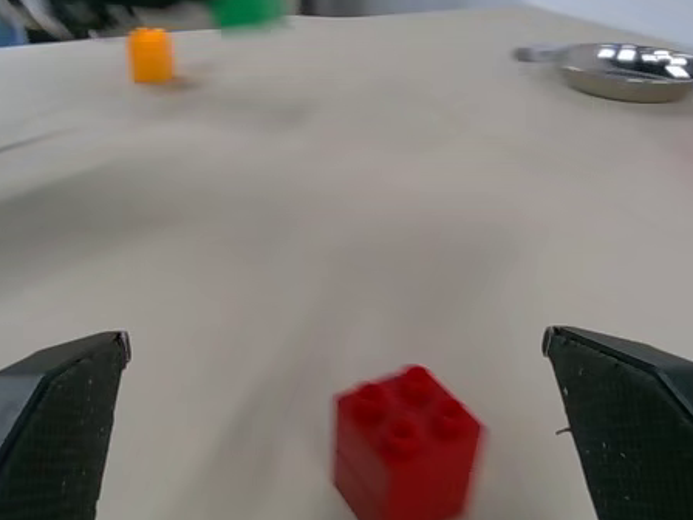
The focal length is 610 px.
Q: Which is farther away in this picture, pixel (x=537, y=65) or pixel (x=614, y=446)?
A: pixel (x=537, y=65)
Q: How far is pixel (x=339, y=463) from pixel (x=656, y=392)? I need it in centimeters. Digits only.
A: 12.2
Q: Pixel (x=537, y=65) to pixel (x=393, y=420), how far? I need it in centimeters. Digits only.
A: 58.4
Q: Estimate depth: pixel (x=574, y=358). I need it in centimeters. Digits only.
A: 9.6
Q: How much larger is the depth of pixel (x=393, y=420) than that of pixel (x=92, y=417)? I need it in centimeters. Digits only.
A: 7.9
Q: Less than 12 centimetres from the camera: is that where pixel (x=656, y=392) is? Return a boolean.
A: true
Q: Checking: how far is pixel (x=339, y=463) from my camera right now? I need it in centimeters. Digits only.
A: 18.0
